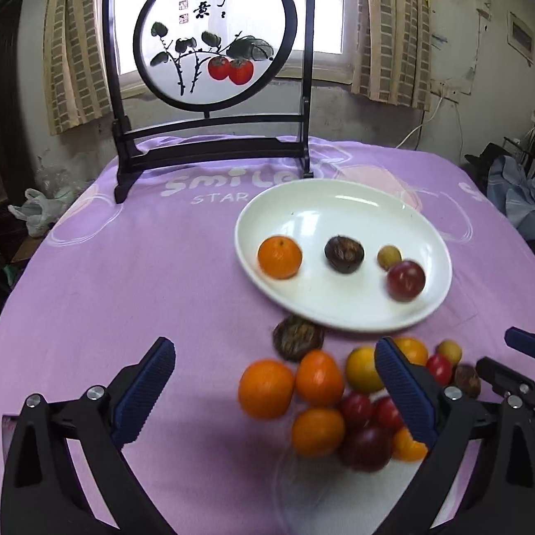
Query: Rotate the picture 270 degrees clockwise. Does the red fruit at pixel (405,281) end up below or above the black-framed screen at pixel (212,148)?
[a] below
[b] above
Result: b
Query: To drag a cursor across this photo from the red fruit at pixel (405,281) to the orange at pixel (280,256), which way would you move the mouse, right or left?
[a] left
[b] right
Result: a
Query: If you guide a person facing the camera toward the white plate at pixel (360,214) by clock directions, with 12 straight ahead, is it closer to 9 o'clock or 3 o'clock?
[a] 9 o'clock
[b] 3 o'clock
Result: a
